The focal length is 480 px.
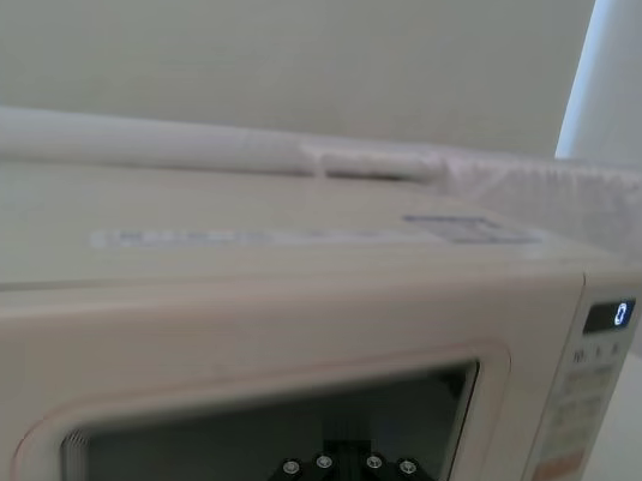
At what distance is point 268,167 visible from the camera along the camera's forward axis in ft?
1.615

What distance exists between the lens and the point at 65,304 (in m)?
0.168

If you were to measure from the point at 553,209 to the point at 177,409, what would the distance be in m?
0.688

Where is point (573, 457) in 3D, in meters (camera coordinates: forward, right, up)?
(0.369, 0.198, -0.170)

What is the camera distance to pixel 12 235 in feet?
0.727

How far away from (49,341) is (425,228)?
0.846 feet

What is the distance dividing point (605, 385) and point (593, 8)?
0.777 meters

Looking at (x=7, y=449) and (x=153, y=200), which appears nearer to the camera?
(x=7, y=449)

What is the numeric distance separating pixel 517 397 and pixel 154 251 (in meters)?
0.244

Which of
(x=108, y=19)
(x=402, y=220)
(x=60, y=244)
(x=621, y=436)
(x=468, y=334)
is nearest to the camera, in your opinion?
(x=60, y=244)

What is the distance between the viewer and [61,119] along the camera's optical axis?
40.5cm

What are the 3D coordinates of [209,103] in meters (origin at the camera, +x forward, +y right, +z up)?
(0.558, -0.131, 0.160)

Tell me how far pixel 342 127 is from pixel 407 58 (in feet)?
0.463

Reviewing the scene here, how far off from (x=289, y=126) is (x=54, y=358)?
0.494 metres

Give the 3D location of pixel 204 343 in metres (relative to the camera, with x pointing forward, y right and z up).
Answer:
(0.190, -0.047, -0.041)

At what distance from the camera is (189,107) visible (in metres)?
0.546

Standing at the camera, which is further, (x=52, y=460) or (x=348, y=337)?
(x=348, y=337)

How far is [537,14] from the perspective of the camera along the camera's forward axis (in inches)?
30.95

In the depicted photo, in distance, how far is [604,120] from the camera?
0.909 m

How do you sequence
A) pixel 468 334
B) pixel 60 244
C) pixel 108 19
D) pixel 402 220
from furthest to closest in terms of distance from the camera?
pixel 108 19 > pixel 402 220 > pixel 468 334 > pixel 60 244

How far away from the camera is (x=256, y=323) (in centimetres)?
19.7

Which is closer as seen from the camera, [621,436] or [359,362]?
[359,362]

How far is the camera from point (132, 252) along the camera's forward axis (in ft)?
0.726
